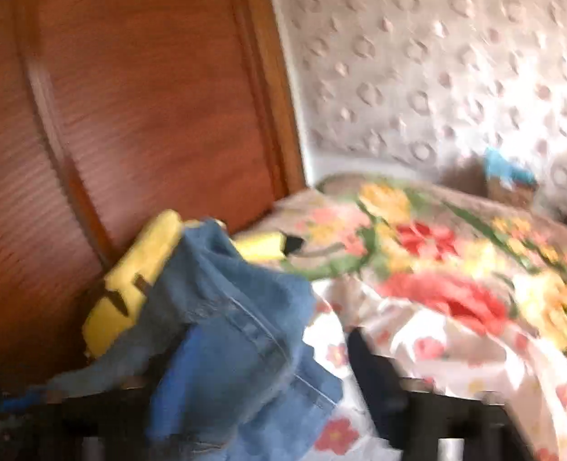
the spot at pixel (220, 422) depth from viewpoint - 114mm
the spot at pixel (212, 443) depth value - 106mm
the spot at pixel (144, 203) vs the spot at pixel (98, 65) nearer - the spot at pixel (98, 65)
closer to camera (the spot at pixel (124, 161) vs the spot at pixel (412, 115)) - the spot at pixel (124, 161)
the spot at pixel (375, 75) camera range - 1449mm
